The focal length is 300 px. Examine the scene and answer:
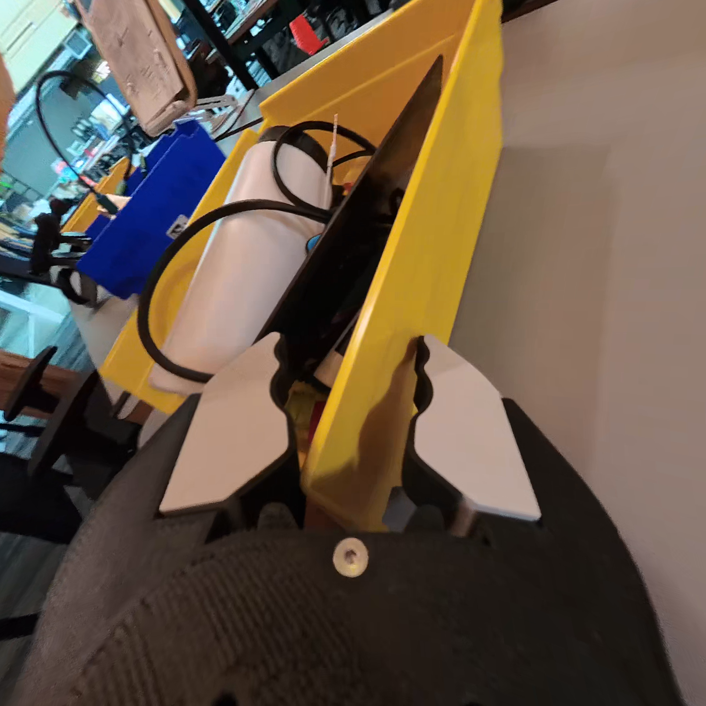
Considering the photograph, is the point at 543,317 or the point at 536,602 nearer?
the point at 536,602

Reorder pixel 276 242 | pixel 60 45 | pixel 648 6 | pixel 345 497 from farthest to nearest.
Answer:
1. pixel 60 45
2. pixel 648 6
3. pixel 276 242
4. pixel 345 497

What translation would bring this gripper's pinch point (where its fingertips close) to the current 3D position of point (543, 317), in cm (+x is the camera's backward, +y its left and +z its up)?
(-1.9, -10.7, 1.3)

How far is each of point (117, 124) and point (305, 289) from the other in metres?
6.26

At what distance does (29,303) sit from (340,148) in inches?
252.85

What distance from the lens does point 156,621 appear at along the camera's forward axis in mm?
43

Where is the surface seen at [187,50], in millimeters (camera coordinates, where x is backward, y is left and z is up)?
(-3220, 1797, 3288)

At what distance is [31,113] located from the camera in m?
4.13

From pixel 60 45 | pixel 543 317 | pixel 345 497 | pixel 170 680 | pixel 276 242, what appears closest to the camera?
pixel 170 680

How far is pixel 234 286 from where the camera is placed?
17.9cm

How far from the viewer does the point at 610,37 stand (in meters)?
0.22

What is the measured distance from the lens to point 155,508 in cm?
6.1

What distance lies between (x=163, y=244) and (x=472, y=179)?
0.49m

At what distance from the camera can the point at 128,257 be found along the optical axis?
459mm

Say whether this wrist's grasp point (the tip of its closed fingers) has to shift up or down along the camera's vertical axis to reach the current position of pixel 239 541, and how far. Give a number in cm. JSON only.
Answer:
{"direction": "down", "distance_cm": 4.0}

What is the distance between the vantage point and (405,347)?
13.1cm

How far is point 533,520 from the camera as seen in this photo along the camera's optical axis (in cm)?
6.0

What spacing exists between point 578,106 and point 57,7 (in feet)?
22.41

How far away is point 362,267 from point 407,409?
8.9 cm

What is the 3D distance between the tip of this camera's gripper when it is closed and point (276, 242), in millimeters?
91

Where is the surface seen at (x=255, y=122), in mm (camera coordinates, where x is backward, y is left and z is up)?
(-651, 214, 506)

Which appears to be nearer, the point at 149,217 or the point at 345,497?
the point at 345,497

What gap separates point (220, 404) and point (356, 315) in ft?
0.32

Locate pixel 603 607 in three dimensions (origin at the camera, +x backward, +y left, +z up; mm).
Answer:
(-49, -41, -42)

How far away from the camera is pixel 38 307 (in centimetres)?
445.7

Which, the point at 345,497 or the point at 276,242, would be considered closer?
the point at 345,497

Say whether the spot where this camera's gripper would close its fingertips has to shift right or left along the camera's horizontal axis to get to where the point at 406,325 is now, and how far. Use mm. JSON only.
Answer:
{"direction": "right", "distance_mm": 24}
